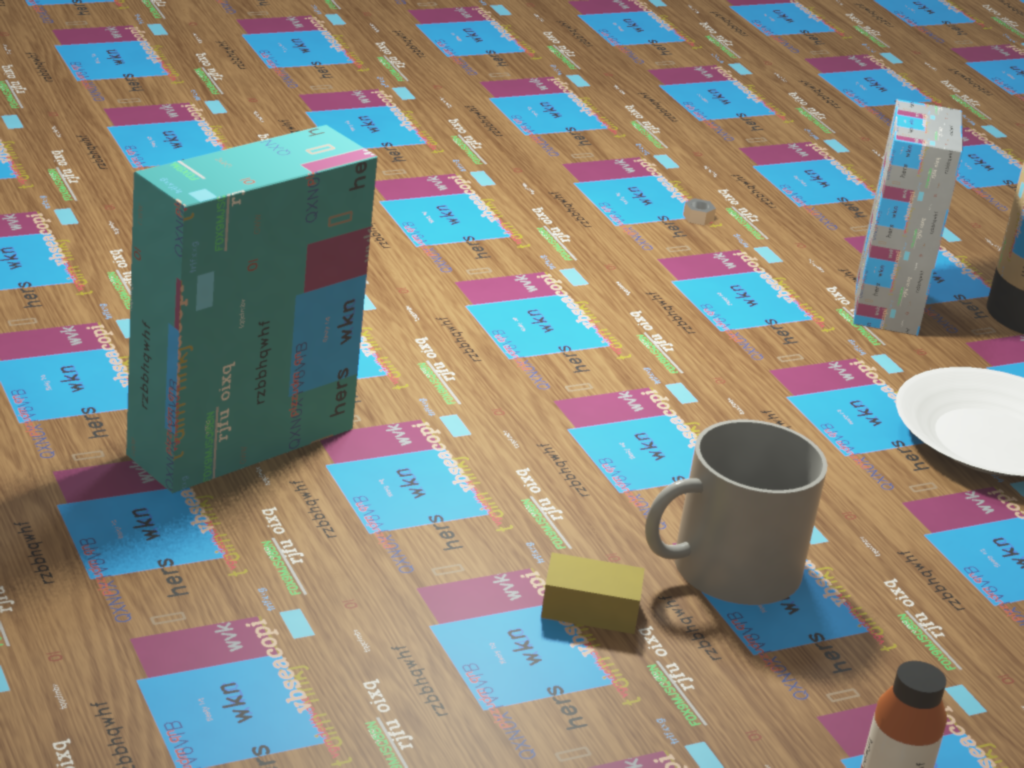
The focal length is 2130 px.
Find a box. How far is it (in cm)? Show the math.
Position in the image: (908, 216)
Opposite edges: (883, 329), (934, 106)
Apparent size = √((934 - 883)² + (329 - 106)²) = 229 px
Real size ≈ 19.6 cm
Depth = focal length × real size / apparent size = 2130 × 19.6 / 229 = 182.3 cm
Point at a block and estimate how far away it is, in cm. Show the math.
Position in the image: (592, 593)
Opposite edges: (545, 585), (639, 601)
Apparent size = √((639 - 545)² + (601 - 585)²) = 95 px
Real size ≈ 6.3 cm
Depth = focal length × real size / apparent size = 2130 × 6.3 / 95 = 141.3 cm
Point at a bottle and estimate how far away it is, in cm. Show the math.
Position in the image: (908, 720)
Opposite edges: (875, 710), (944, 728)
Apparent size = √((944 - 875)² + (728 - 710)²) = 71 px
Real size ≈ 4.2 cm
Depth = focal length × real size / apparent size = 2130 × 4.2 / 71 = 126.0 cm
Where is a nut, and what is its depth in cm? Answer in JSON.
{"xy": [699, 211], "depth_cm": 197.2}
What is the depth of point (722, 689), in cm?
138.8
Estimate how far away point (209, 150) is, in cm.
199.4
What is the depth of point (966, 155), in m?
2.19
